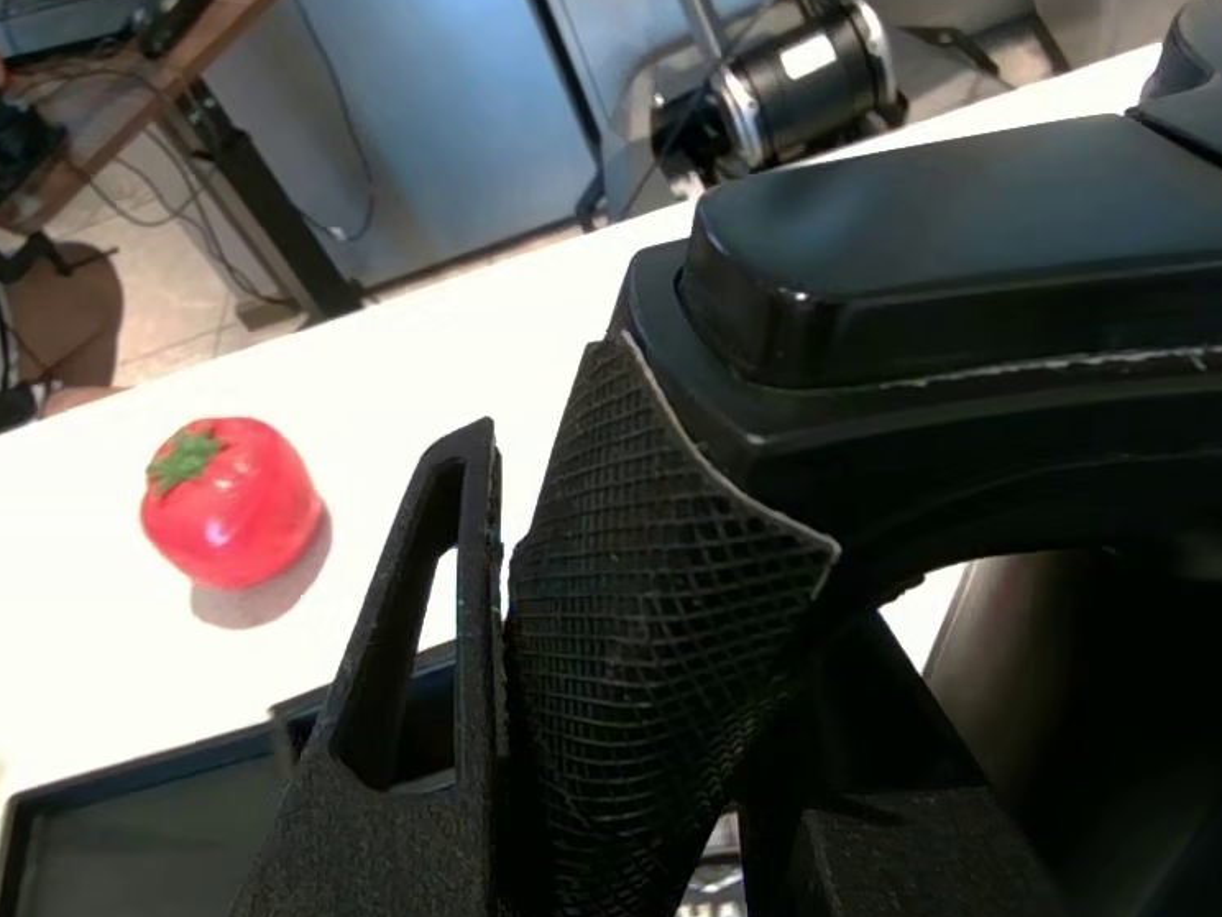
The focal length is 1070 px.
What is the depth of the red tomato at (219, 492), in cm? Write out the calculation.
Real size ≈ 7.8 cm
Edge pixels: (167, 440), (290, 563)
Size in the image = √((290 − 167)² + (563 − 440)²) = 174 px
Depth = focal length × real size ÷ size in the image = 1070 × 7.8 ÷ 174 = 48.0 cm
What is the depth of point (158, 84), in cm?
107.2
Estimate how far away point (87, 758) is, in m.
0.472
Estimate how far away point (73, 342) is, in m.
1.235
